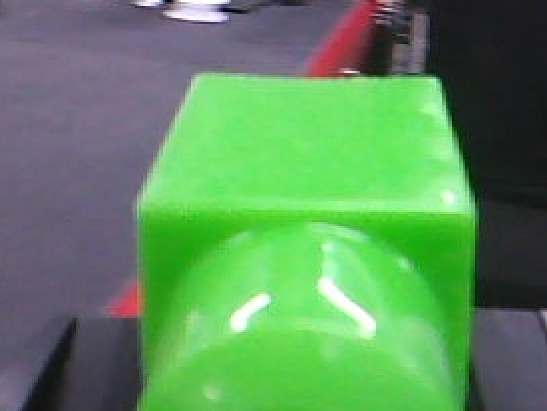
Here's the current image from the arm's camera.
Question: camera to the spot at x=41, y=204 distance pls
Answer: ~965 mm.

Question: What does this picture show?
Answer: A close-up of a shiny bright green block with a rounded shape on its front, with a grey surface and a red strip behind it.

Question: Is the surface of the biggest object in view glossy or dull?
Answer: Glossy

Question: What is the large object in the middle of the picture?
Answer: A green block with a rounded front

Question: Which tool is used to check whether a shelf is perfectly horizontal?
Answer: A spirit level

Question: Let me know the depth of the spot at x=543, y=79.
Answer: ~2030 mm.

